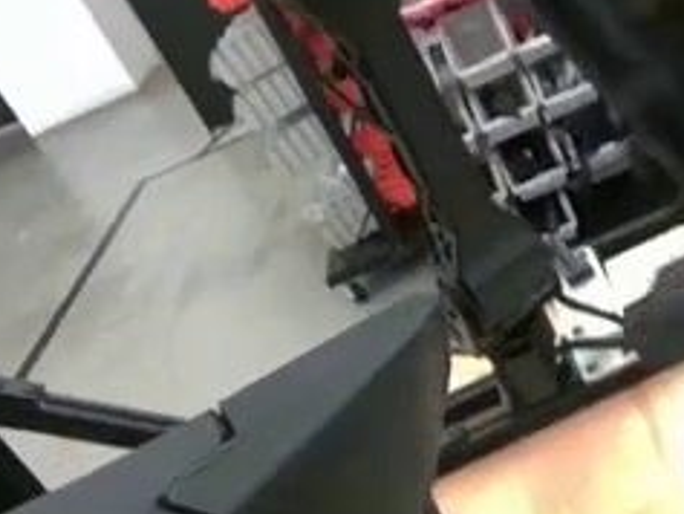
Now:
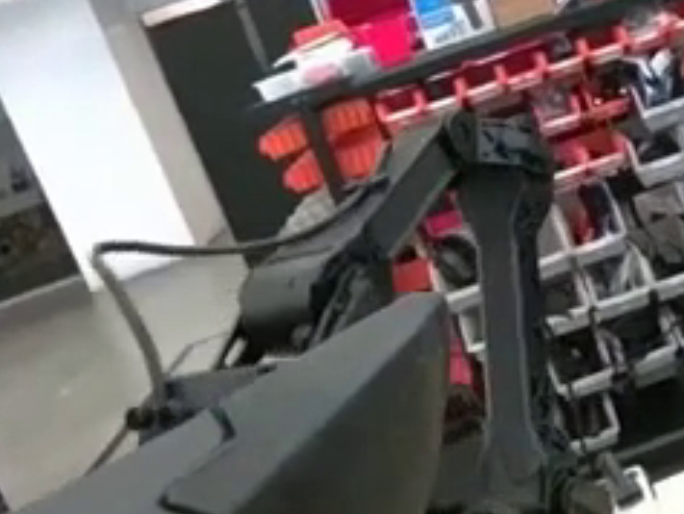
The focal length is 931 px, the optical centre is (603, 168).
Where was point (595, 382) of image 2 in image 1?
[549, 181]
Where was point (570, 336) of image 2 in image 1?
[520, 138]
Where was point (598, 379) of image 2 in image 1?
[552, 178]
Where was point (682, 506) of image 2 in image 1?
[633, 280]
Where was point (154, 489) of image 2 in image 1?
on the gripper
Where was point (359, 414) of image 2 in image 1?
on the gripper
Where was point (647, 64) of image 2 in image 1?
out of view
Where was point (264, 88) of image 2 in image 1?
out of view
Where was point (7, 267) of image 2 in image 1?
out of view
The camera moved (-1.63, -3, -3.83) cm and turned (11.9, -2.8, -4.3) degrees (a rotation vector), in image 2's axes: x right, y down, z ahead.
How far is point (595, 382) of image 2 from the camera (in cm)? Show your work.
Match in image 1: (549, 181)
Lens distortion: small
With the camera's turn undone = (549, 181) rotated by (-11.9, 2.8, 4.3) degrees = (586, 375)
Shift in x = 586 - 595 = -9 px, too small to triangulate
Depth by eye: about 233.1 cm
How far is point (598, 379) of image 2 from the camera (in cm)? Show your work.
Match in image 1: (552, 178)
Lens distortion: small
With the camera's turn undone = (552, 178) rotated by (-11.9, 2.8, 4.3) degrees = (589, 372)
Shift in x = 589 - 598 = -9 px, too small to triangulate
Depth by eye: about 233.2 cm
